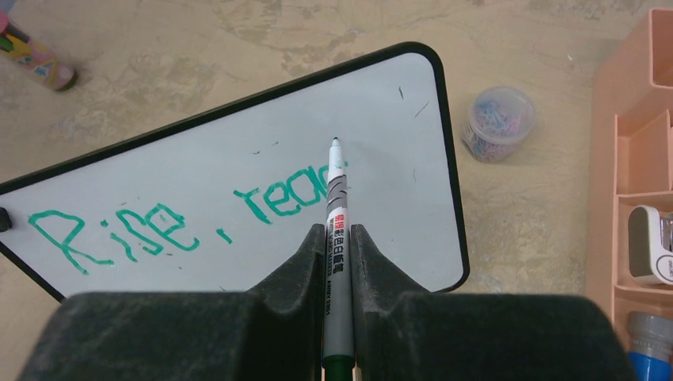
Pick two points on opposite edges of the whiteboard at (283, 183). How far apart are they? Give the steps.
Real size ≈ 28.1 cm
Edge pixels: (12, 218), (454, 162)
Size in the image = √((454 − 12)² + (218 − 162)²) = 446 px
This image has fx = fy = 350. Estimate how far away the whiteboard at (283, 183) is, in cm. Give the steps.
Distance = focal length × real size / size in the image = 350 × 28.1 / 446 = 22.1 cm
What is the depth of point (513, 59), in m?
0.400
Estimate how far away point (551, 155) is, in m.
0.358
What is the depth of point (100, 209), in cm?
21.3
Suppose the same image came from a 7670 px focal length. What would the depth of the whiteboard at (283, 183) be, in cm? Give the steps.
Distance = focal length × real size / size in the image = 7670 × 28.1 / 446 = 483.2 cm
